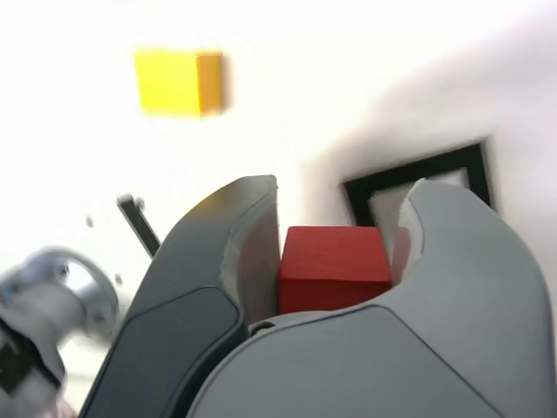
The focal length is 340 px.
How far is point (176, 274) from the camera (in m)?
0.079
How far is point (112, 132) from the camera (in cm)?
27.0
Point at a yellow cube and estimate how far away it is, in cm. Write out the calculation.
Position in the image: (180, 83)
Edges: (138, 82), (221, 82)
Apparent size = 221 − 138 = 83 px
Real size ≈ 5.3 cm
Distance from the camera = focal length × real size / apparent size = 340 × 5.3 / 83 = 21.7 cm
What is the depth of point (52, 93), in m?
0.265
